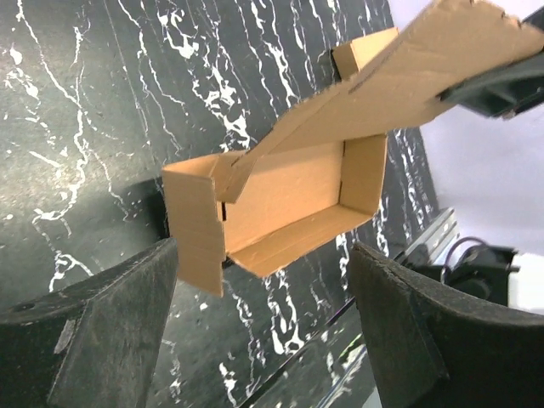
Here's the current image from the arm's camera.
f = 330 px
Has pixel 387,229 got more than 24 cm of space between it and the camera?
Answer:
yes
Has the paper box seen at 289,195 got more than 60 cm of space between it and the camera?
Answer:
no
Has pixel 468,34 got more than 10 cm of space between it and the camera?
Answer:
yes
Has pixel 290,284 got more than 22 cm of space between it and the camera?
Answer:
yes
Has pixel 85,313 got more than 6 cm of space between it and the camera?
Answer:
yes
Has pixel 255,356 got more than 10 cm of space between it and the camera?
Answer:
yes
